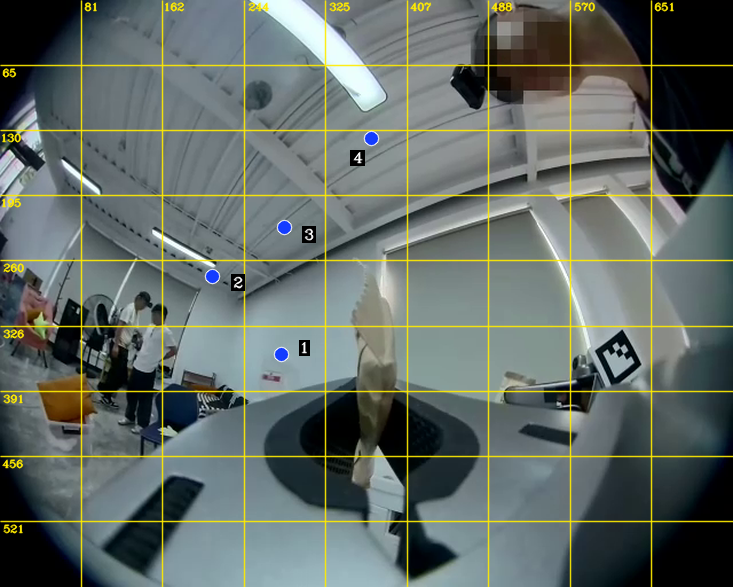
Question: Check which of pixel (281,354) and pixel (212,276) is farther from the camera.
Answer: Pixel (212,276).

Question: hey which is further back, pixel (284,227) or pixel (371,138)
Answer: Pixel (284,227).

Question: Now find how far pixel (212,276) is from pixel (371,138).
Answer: 466 centimeters.

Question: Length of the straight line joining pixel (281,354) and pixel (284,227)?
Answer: 172 centimeters.

